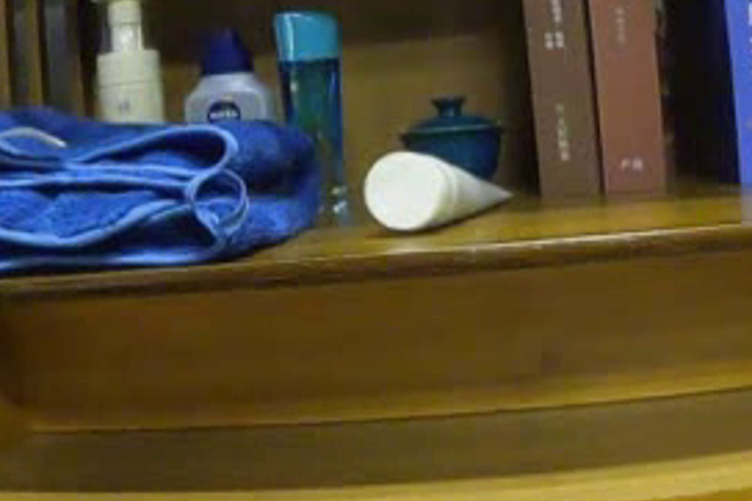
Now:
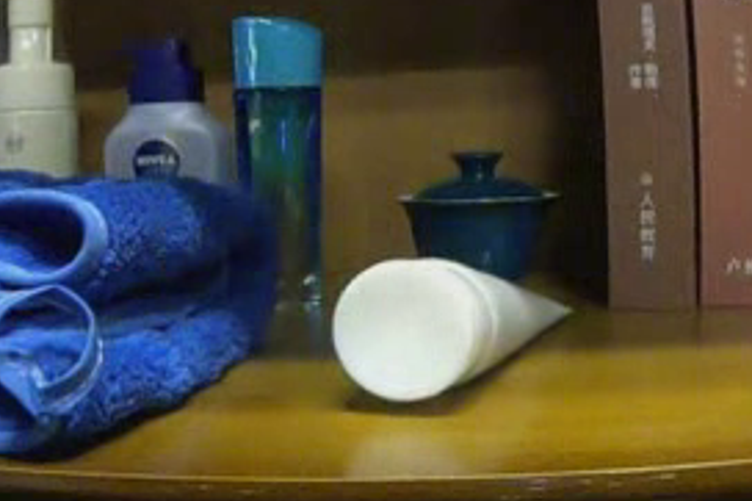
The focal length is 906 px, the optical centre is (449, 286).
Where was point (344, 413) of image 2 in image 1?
[375, 241]
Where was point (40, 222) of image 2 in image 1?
[194, 144]
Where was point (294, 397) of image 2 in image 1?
[346, 237]
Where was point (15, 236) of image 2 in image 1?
[179, 153]
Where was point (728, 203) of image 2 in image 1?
[618, 121]
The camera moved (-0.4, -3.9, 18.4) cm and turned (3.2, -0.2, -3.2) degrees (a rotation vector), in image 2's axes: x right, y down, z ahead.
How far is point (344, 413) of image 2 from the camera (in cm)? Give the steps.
Match in image 1: (375, 241)
Lens distortion: too large to triangulate
Depth by eye ≈ 22.3 cm
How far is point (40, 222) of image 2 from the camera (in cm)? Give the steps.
Match in image 1: (194, 144)
Lens distortion: too large to triangulate
Depth by eye ≈ 21.5 cm
